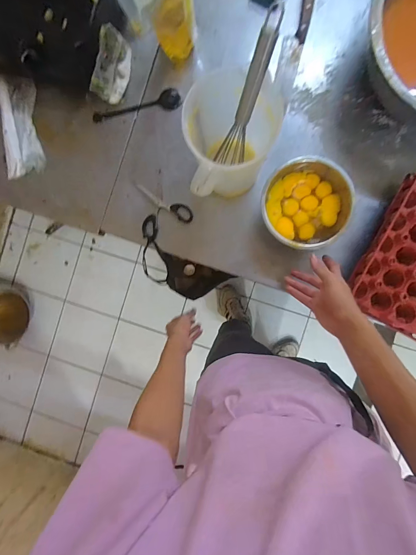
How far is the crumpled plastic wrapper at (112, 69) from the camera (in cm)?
62.7
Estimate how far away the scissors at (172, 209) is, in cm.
66.1
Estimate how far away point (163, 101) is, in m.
0.658
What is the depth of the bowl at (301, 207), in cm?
60.2
